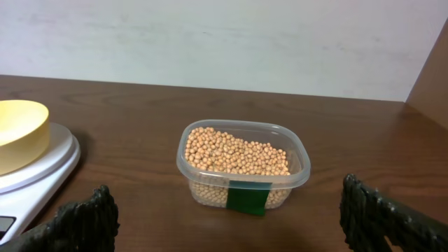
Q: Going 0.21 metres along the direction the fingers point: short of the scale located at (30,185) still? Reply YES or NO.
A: NO
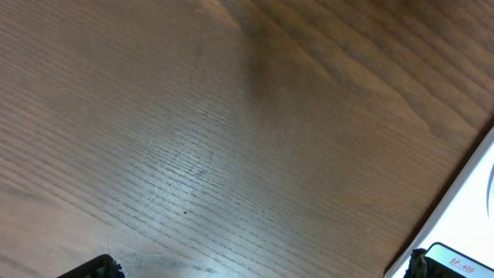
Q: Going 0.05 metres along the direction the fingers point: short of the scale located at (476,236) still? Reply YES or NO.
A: YES
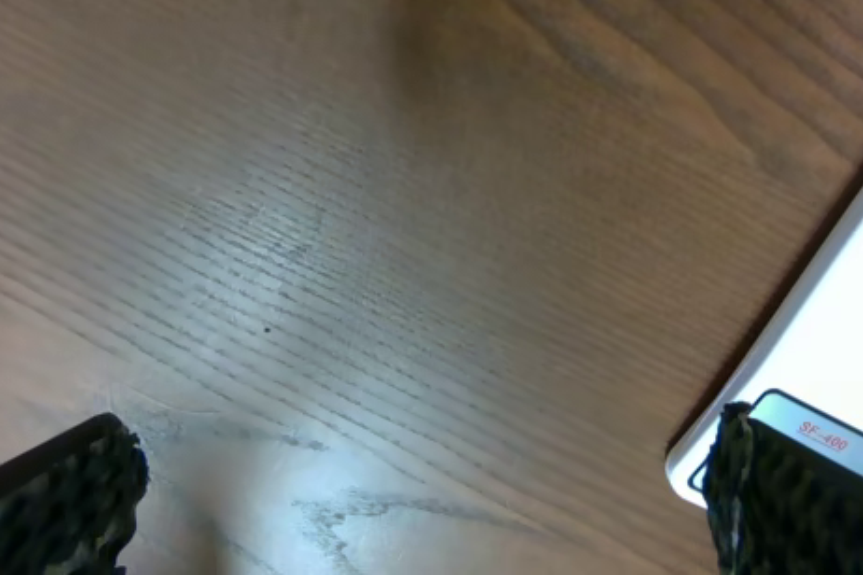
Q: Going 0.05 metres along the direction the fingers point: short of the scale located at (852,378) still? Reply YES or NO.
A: YES
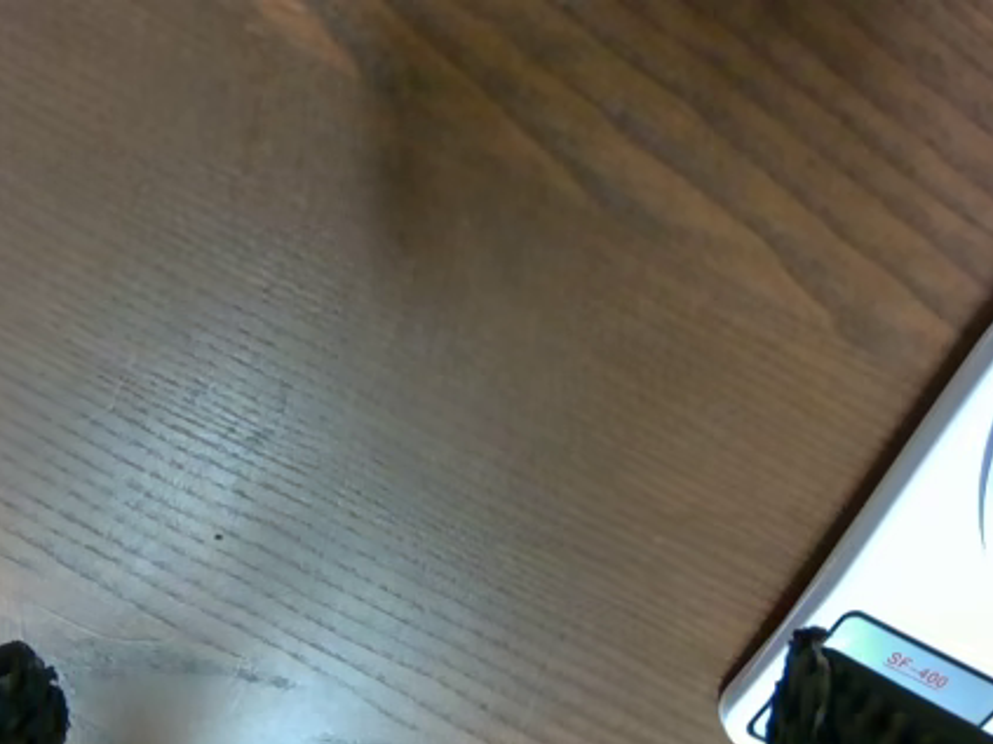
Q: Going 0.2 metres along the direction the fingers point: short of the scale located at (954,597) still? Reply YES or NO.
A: NO
